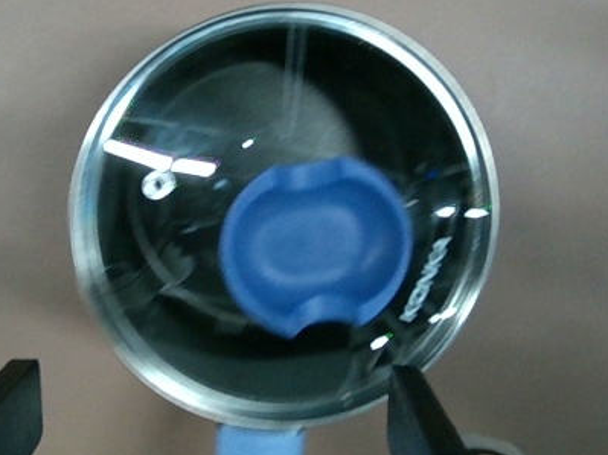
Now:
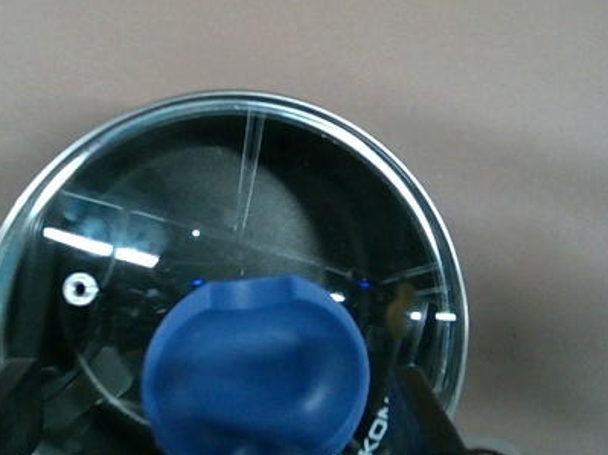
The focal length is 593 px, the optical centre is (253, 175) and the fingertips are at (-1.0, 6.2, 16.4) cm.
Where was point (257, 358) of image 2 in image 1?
[317, 227]
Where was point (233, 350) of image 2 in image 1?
[296, 222]
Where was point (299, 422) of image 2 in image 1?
[354, 278]
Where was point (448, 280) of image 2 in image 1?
[479, 178]
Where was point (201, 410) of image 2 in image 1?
[271, 271]
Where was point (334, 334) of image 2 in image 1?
[381, 205]
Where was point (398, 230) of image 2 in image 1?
[432, 131]
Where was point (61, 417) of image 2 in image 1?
[136, 301]
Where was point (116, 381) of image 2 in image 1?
[179, 270]
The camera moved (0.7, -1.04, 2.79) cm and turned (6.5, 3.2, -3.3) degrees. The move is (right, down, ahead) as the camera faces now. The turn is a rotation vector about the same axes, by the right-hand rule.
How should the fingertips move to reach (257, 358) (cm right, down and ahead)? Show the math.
Same point in image 1: (317, 227)
Lens distortion: small
With the camera's turn undone = (317, 227) rotated by (-6.5, -3.2, 3.3) degrees = (279, 298)
Disparity in y = 298 - 358 = -60 px
Pixels from centre = 298 - 175 = 123 px
Depth = (focal length * move down - pixels from centre * move ahead) / disparity = (593 * (-1.04) - 123 * 2.79) / (-60) = (-616.72 - 343.17) / (-60) = -959.89 / (-60) = 16.0 cm
Right of the camera = (x - centre x) * depth / focal length = (257 - 253) * 16.0 / 593 = 0.1 cm
Down from the camera = (y - centre y) * depth / focal length = (358 - 175) * 16.0 / 593 = 4.9 cm
Offset = (right, down, depth) - fingertips = (0.1, 4.9, 16.0) - (-1.0, 6.2, 16.4) = (1.1, -1.3, -0.4) cm
Between the fingers? maybe
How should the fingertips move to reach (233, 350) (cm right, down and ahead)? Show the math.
Same point in image 1: (296, 222)
Lens distortion: small
With the camera's turn undone = (296, 222) rotated by (-6.5, -3.2, 3.3) degrees = (258, 292)
Disparity in y = 292 - 350 = -58 px
Pixels from centre = 292 - 175 = 117 px
Depth = (focal length * move down - pixels from centre * move ahead) / disparity = (593 * (-1.04) - 117 * 2.79) / (-58) = (-616.72 - 326.43) / (-58) = -943.15 / (-58) = 16.3 cm
Right of the camera = (x - centre x) * depth / focal length = (233 - 253) * 16.3 / 593 = -0.5 cm
Down from the camera = (y - centre y) * depth / focal length = (350 - 175) * 16.3 / 593 = 4.8 cm
Offset = (right, down, depth) - fingertips = (-0.5, 4.8, 16.3) - (-1.0, 6.2, 16.4) = (0.5, -1.4, -0.1) cm
Between the fingers? maybe
